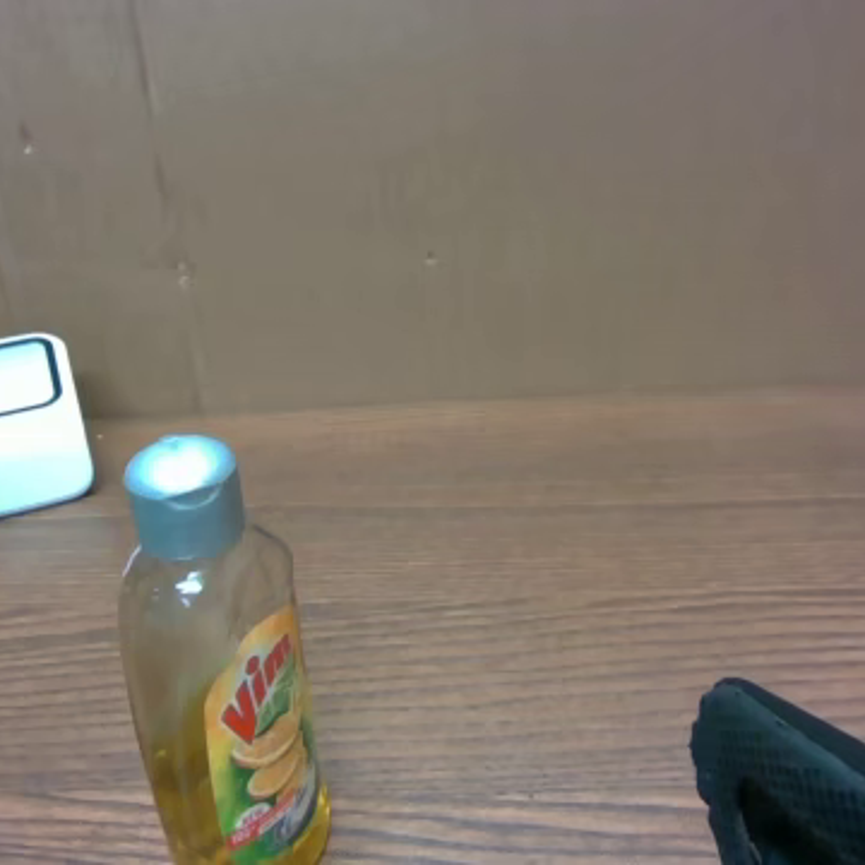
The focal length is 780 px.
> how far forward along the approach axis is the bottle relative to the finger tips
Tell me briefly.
The bottle: 0.099 m.
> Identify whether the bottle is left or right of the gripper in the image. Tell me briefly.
Easy: left.
